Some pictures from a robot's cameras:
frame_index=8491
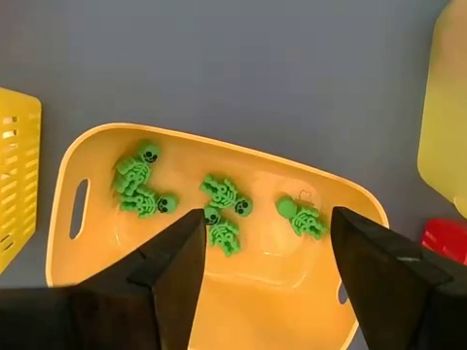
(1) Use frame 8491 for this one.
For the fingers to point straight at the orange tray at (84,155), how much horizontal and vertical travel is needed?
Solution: Left by 83 mm, then up by 12 mm.
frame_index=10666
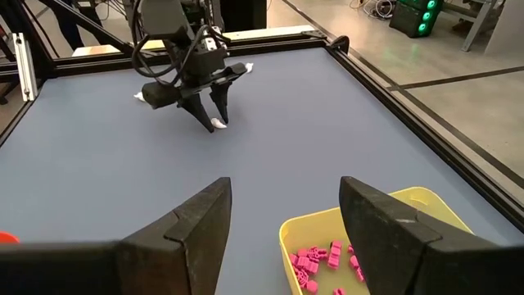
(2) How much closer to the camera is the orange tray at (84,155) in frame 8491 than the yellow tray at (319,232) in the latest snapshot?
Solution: 151 mm.
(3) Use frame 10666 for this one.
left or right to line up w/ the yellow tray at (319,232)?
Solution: Right.
